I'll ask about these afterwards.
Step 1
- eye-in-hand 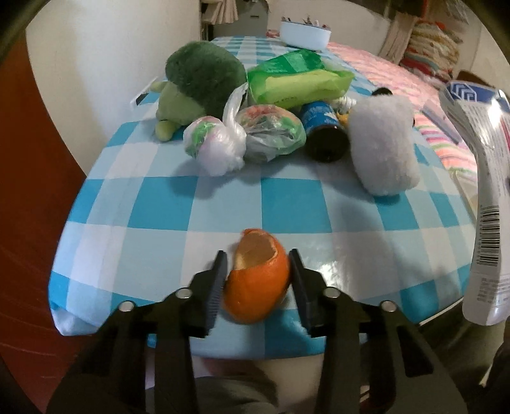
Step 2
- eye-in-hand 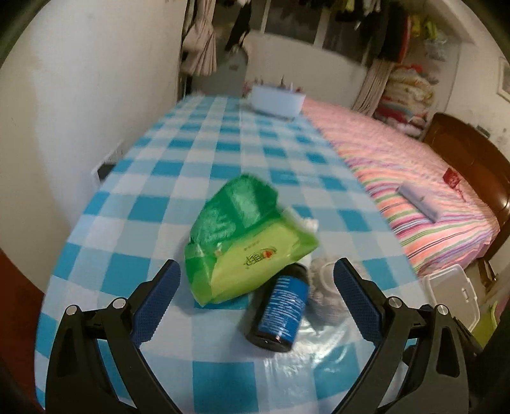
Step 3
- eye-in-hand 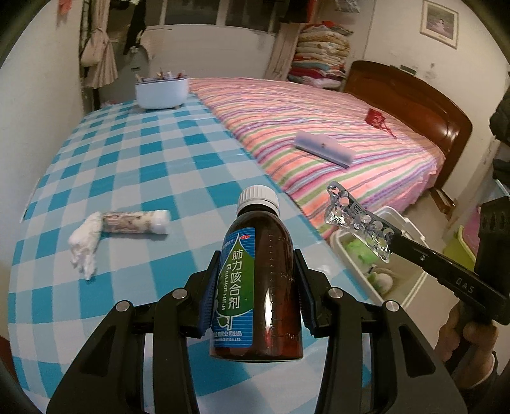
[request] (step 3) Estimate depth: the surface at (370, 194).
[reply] The distance between the lens and the surface at (370, 194) is 43.1cm.
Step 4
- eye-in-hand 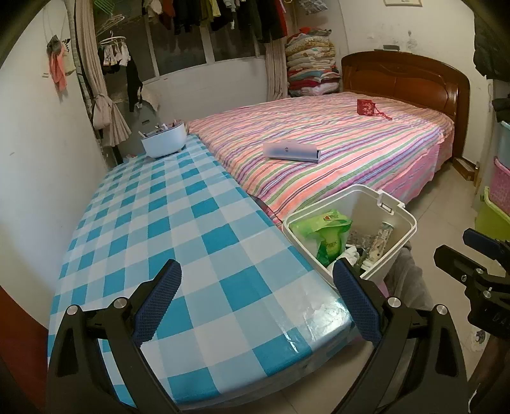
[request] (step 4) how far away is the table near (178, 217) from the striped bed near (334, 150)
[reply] From the striped bed near (334, 150) to the table near (178, 217) it is 47.2cm.
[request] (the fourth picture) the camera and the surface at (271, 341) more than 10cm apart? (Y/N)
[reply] Y.
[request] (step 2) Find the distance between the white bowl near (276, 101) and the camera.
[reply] Seen from the camera, the white bowl near (276, 101) lies at a depth of 62.9cm.
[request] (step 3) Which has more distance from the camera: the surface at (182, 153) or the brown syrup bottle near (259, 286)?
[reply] Of the brown syrup bottle near (259, 286) and the surface at (182, 153), the one farther from the camera is the surface at (182, 153).
